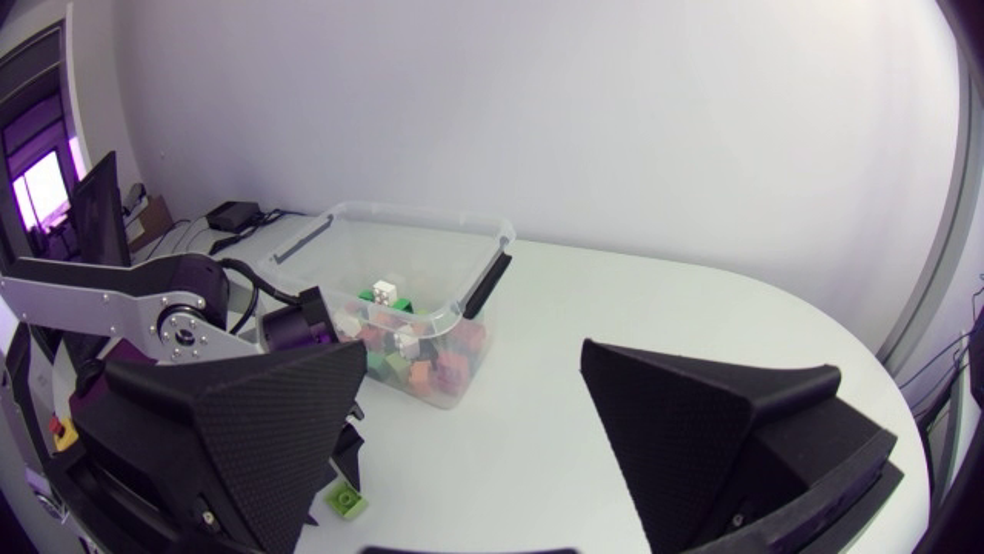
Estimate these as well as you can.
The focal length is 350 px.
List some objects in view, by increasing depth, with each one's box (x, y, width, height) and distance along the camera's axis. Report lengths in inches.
1. green toy block: [324, 480, 43, 40], 11.1 in
2. white toy block: [394, 326, 26, 34], 12.8 in
3. white toy block: [332, 312, 29, 25], 14.1 in
4. orange toy block: [409, 360, 23, 37], 14.2 in
5. green toy block: [386, 352, 25, 31], 14.4 in
6. green toy block: [367, 351, 20, 29], 15.9 in
7. white toy block: [372, 280, 26, 26], 20.4 in
8. clear plastic box: [260, 202, 255, 206], 20.4 in
9. black power adapter: [206, 202, 57, 32], 35.5 in

